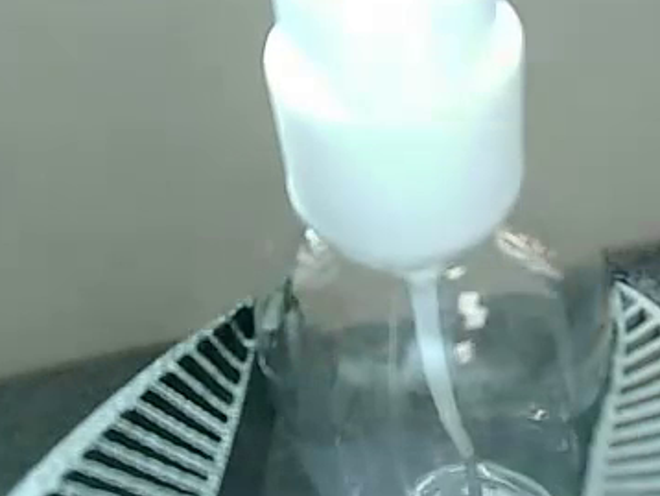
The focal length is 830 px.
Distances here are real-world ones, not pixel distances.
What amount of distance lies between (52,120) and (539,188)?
0.186 m

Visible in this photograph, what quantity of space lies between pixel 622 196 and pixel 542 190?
0.032 m

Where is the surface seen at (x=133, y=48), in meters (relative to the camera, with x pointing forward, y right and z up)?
(0.272, -0.065, 0.066)

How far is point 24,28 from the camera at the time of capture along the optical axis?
26.4 cm

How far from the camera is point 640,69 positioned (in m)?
0.283

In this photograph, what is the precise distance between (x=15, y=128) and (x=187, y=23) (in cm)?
8.0

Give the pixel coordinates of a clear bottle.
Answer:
(436, 460)

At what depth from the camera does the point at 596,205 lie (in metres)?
0.336

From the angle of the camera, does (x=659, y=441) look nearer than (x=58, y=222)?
Yes

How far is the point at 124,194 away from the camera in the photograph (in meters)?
0.325

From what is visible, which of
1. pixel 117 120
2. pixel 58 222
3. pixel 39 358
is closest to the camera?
pixel 117 120

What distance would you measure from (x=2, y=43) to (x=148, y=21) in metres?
0.049

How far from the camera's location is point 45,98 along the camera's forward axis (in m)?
0.287

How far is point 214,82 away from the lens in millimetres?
283

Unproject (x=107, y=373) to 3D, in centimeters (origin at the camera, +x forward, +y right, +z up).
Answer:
(41.0, -10.7, -6.0)

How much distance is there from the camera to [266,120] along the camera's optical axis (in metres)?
0.297

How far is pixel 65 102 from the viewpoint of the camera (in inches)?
11.37
